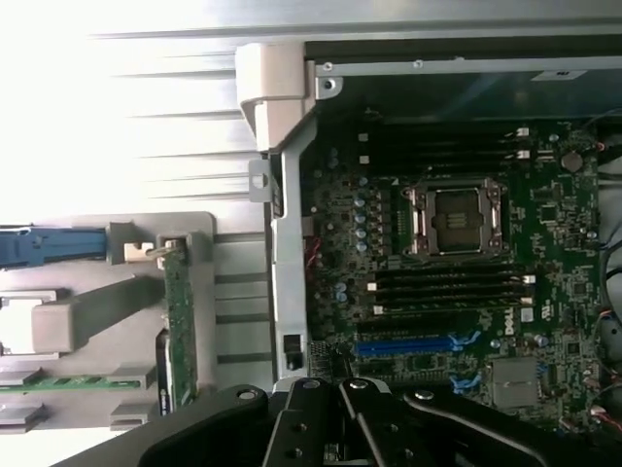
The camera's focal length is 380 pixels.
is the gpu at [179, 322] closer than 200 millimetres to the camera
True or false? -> False
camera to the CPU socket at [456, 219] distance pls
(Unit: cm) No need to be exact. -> 36 centimetres, roughly.
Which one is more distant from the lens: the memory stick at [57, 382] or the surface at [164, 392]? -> The memory stick at [57, 382] is deeper.
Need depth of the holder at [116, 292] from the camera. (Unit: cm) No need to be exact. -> Its depth is about 30 centimetres.
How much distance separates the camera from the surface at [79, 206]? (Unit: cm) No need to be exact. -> Looks like 37 centimetres.
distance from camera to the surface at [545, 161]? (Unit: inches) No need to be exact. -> 14 inches or so.
